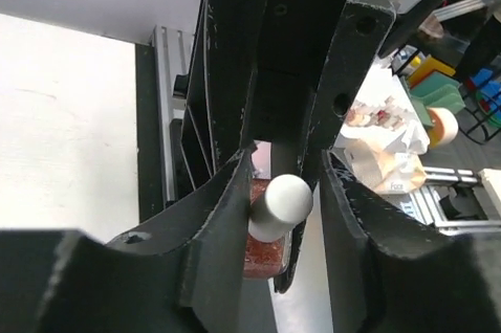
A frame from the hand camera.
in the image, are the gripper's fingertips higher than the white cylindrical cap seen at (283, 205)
Yes.
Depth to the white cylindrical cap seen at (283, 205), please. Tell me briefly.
Looks like 13.0 centimeters.
